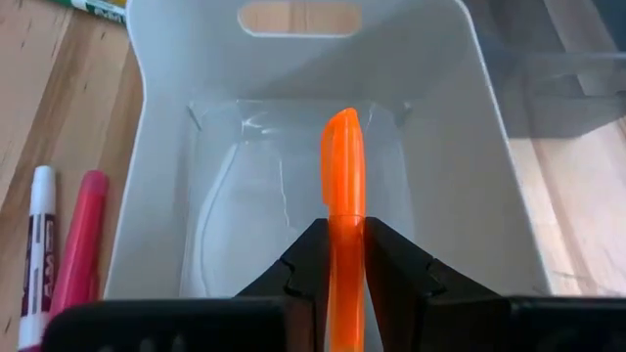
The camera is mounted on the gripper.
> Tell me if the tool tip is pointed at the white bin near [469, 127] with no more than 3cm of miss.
nope
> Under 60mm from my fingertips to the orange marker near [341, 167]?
yep
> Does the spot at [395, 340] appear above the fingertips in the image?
Nope.
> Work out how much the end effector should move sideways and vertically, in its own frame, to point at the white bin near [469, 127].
Shift 0.055m right and 0.027m up.
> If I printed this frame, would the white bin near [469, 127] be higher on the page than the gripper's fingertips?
Yep.
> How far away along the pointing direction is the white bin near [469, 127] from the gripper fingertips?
Estimated 0.042m.
